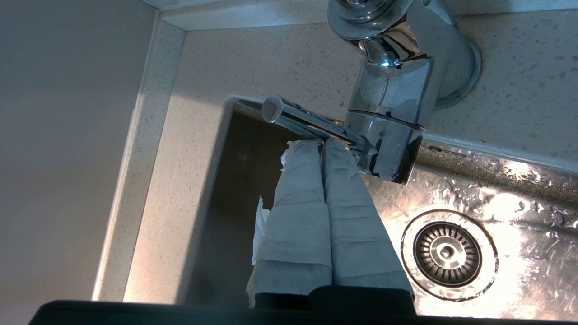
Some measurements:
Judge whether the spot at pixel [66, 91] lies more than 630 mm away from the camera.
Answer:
no
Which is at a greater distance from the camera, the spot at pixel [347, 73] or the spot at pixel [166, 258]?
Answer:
the spot at pixel [166, 258]
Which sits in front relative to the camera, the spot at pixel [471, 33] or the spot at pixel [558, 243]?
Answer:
the spot at pixel [471, 33]
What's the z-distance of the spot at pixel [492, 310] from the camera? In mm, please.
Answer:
353 mm
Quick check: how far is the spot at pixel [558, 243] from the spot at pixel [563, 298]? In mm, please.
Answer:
58 mm
